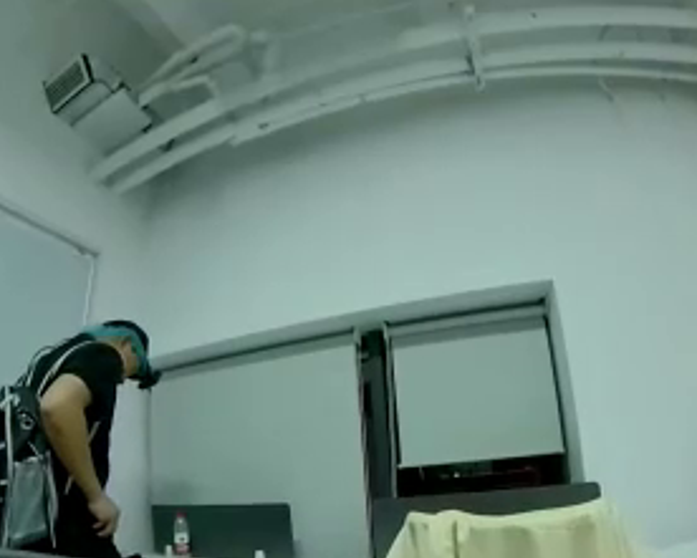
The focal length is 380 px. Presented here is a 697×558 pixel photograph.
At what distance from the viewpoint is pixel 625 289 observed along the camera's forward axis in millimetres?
1266

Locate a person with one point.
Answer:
(61, 445)

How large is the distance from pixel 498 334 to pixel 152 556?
1.882m

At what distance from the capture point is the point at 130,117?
2111 millimetres

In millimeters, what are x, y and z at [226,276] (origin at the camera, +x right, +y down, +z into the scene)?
(-619, -28, 1975)

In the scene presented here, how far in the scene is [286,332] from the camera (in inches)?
69.11

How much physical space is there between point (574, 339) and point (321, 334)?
42.52 inches

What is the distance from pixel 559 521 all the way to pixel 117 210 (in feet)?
8.630

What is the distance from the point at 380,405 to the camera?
1591 mm

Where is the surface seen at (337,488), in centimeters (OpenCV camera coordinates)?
(-6.4, 86.0, 142.5)

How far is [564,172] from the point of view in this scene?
1568mm

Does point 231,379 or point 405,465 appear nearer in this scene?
point 405,465

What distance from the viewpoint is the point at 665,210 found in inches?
52.84

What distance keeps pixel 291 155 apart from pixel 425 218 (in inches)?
35.22

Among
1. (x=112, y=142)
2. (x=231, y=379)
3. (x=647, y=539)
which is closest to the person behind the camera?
(x=647, y=539)

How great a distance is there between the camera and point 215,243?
6.897 ft

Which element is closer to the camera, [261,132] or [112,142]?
[261,132]

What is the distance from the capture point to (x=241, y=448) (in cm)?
167.1
